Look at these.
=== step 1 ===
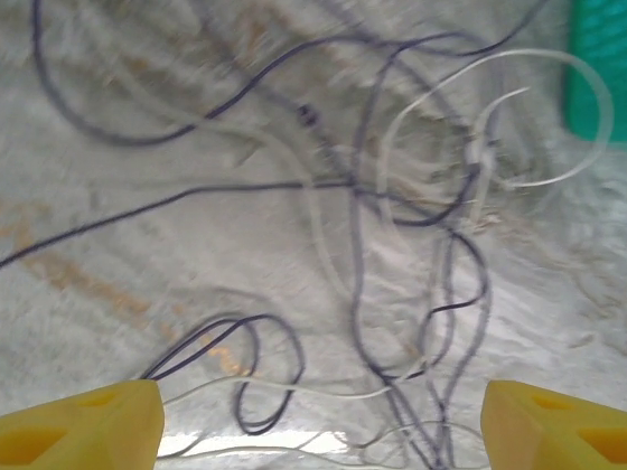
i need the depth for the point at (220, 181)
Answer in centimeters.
17.7 cm from the camera.
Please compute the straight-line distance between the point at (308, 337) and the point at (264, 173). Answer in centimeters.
approx 7.5 cm
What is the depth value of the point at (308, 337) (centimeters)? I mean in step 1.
Estimated at 19.6 cm.
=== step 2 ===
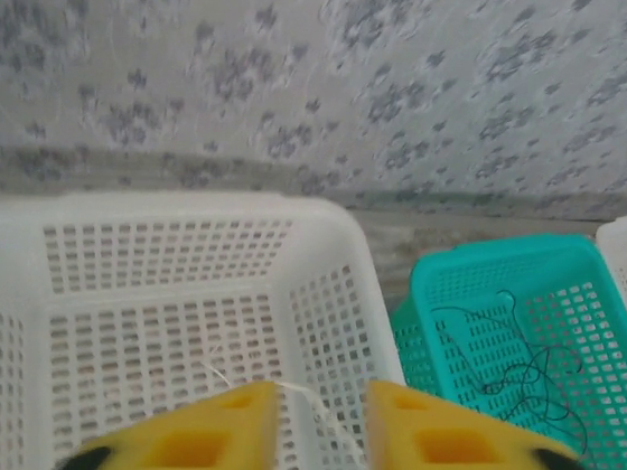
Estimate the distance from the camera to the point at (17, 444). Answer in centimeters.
I'd estimate 26.5 cm.
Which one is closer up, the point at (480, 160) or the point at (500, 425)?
It's the point at (500, 425).
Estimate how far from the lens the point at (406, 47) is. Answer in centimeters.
27.0 cm or so.
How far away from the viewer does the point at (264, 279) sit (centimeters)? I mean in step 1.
It's roughly 18.6 cm from the lens.
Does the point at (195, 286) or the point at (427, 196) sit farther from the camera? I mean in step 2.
The point at (427, 196) is further.
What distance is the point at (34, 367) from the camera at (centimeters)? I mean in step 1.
Maybe 15.2 cm.
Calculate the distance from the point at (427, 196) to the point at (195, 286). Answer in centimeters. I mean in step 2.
Roughly 27.7 cm in a straight line.
